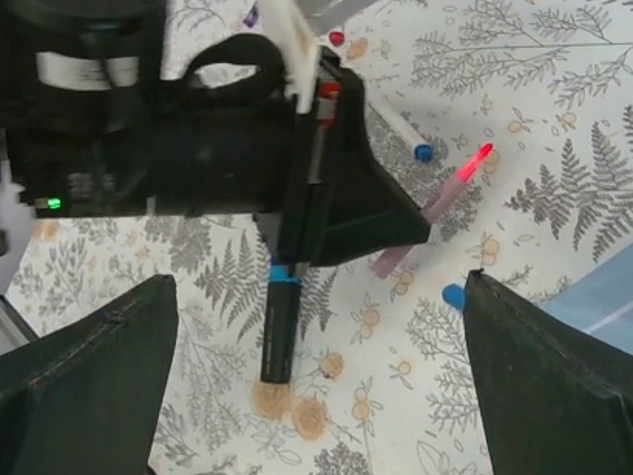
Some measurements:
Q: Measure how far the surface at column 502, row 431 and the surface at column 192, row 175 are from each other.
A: 178 mm or so.
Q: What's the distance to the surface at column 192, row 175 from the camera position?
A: It's 259 mm away.
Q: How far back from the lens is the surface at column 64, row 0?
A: About 182 mm.
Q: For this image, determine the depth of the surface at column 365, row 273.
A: The surface at column 365, row 273 sits about 426 mm away.
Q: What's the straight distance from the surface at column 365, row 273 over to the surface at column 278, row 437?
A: I get 131 mm.
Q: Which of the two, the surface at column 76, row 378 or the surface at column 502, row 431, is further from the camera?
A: It would be the surface at column 502, row 431.
